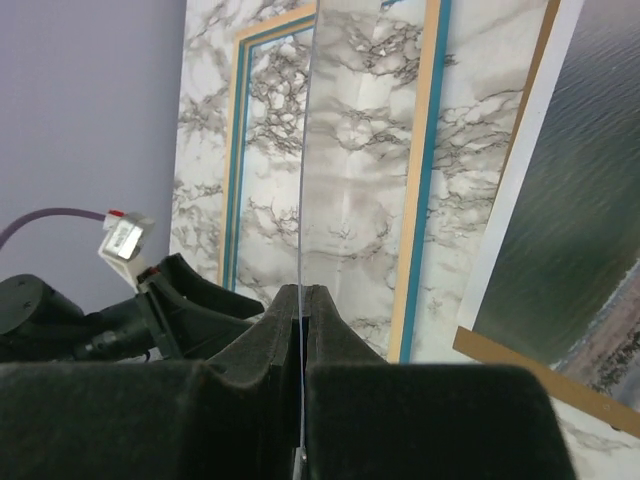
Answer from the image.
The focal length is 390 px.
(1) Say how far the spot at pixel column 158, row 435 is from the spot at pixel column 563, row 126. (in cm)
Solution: The distance from the spot at pixel column 158, row 435 to the spot at pixel column 563, row 126 is 36 centimetres.
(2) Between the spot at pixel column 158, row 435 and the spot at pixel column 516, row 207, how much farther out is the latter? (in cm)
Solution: The extra depth of the spot at pixel column 516, row 207 over the spot at pixel column 158, row 435 is 30 centimetres.
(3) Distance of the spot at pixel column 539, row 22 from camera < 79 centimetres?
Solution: yes
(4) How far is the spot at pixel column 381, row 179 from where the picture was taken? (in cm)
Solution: The range from the camera to the spot at pixel column 381, row 179 is 43 centimetres.
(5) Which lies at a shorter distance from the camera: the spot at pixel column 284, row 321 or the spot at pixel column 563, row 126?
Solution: Of the two, the spot at pixel column 284, row 321 and the spot at pixel column 563, row 126, the one nearest the camera is the spot at pixel column 284, row 321.
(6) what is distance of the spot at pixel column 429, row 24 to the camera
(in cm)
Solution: The estimated depth of the spot at pixel column 429, row 24 from the camera is 38 centimetres.
